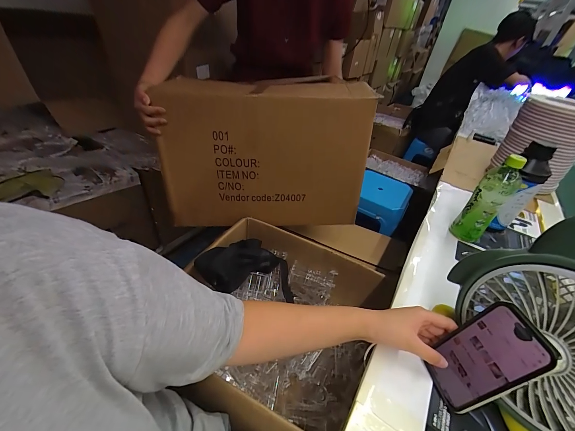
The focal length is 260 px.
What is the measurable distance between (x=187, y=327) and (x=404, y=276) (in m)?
0.424

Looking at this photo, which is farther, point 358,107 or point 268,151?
point 268,151

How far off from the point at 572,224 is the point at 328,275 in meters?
0.523

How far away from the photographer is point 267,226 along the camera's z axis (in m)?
0.771

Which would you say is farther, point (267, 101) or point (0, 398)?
point (267, 101)

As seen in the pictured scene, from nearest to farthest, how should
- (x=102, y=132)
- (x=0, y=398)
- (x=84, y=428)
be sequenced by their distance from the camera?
(x=0, y=398) < (x=84, y=428) < (x=102, y=132)

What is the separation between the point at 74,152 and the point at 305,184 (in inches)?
40.81

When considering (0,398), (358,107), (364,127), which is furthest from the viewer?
(364,127)

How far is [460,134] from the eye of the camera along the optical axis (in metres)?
1.178

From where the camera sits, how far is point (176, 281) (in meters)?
0.285

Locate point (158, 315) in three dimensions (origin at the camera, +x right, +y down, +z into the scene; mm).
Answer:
(-119, 92, 240)

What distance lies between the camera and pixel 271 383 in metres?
0.678

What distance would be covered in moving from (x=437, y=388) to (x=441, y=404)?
0.018 meters

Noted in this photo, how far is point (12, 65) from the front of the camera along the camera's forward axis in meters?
1.216

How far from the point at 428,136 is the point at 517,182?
139.9 cm

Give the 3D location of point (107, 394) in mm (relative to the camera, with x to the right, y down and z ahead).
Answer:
(-139, 139, 201)

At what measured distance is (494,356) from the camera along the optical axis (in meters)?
0.303

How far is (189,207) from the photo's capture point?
851 mm

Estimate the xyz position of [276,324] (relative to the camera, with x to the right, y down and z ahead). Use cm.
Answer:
(-1.6, 15.2, 36.1)

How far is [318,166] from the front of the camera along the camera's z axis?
0.933 m

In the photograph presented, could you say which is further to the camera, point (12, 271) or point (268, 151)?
point (268, 151)

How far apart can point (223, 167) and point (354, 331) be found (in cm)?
56.0

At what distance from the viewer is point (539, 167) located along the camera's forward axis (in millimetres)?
555
